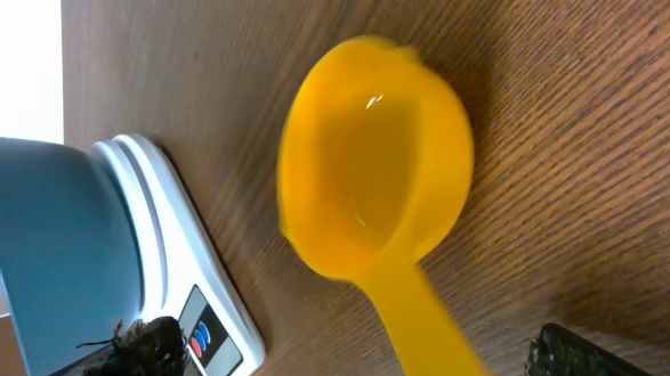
fingertips → the white scale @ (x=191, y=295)	180 millimeters
fingertips → the yellow scoop	59 millimeters
